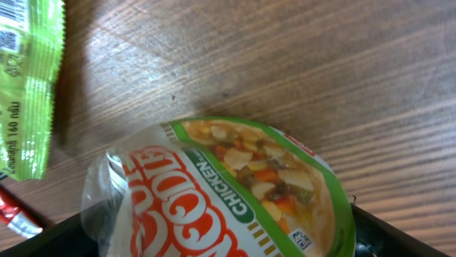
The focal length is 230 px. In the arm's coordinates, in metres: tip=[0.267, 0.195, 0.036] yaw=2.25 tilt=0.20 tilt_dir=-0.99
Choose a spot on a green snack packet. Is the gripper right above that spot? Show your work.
Green snack packet: at (32, 26)
Spot straight below the gripper: (241, 155)
Offset right in the image ≈ -0.101 m
Offset up in the image ≈ 0.070 m
Image right, in the arm's axes = (cos(yaw), sin(yaw)) = (cos(2.25), sin(2.25)) = (-0.628, 0.778)
Image up, in the arm's axes = (-sin(yaw), cos(yaw)) = (-0.778, -0.628)
Move = offset right × image right + offset up × image up = -0.101 × (-0.628, 0.778) + 0.070 × (-0.778, -0.628) = (0.009, -0.123) m
Goal = tip + move = (0.267, 0.195) + (0.009, -0.123) = (0.276, 0.072) m
Distance to move = √(0.009² + (-0.123)²) = 0.123 m
Lined up (within 0.02 m)? 0.123 ≥ 0.02, so no
